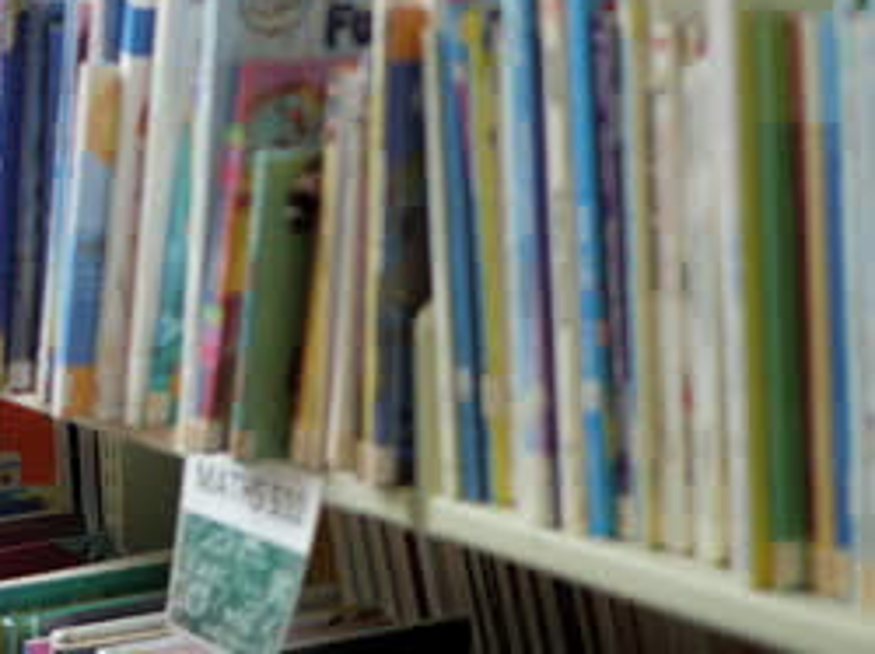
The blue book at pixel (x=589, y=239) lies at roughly 151 centimeters from the camera.
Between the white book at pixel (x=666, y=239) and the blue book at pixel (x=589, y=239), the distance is 4 centimeters.
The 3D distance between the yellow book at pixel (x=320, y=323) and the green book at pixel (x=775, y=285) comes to 31 centimeters.
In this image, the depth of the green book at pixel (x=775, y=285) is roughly 143 centimeters.
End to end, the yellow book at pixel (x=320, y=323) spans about 18 centimeters.
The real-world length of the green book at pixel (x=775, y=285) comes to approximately 26 centimeters.
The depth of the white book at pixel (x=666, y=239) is 148 centimeters.
